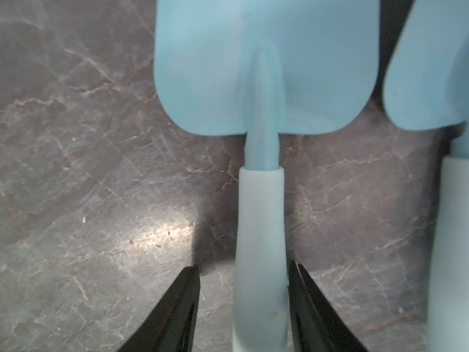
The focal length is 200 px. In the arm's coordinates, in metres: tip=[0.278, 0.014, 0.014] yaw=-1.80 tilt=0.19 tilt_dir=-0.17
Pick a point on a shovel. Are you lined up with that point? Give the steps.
Shovel: at (237, 62)
Going straight down, the gripper lands at: (241, 283)
Error right in the image ≈ -0.002 m
Error up in the image ≈ 0.090 m
Image right, in the arm's axes = (cos(yaw), sin(yaw)) = (cos(-1.80), sin(-1.80)) = (-0.227, -0.974)
Image up, in the arm's axes = (-sin(yaw), cos(yaw)) = (0.974, -0.227)
Move = error right × image right + error up × image up = -0.002 × (-0.227, -0.974) + 0.090 × (0.974, -0.227) = (0.088, -0.018) m
Goal = tip + move = (0.278, 0.014) + (0.088, -0.018) = (0.366, -0.004) m
Length of the move = √(0.088² + (-0.018)²) = 0.090 m
Lined up (within 0.02 m)? 0.090 ≥ 0.02, so no
